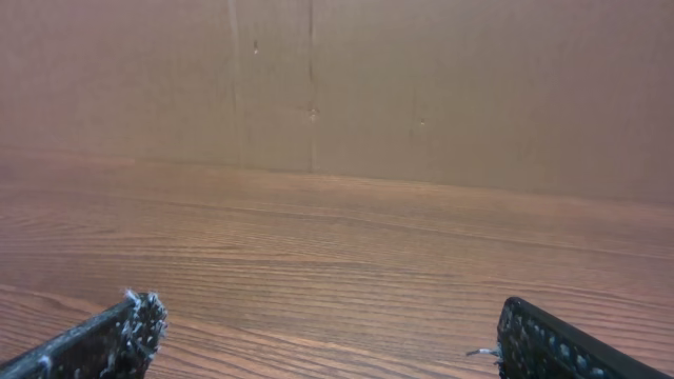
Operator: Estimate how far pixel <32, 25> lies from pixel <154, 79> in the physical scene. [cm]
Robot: Approx. 26 centimeters
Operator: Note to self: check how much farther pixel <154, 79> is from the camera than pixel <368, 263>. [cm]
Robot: Approx. 24 centimeters
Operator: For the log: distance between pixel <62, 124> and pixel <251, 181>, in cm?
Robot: Approx. 46 centimeters
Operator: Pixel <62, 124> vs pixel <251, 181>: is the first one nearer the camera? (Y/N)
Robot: N
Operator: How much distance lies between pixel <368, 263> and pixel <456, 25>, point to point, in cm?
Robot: Approx. 39 centimeters
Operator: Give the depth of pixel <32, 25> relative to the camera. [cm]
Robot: Approx. 66 centimeters
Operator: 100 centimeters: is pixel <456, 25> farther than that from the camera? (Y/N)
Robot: N
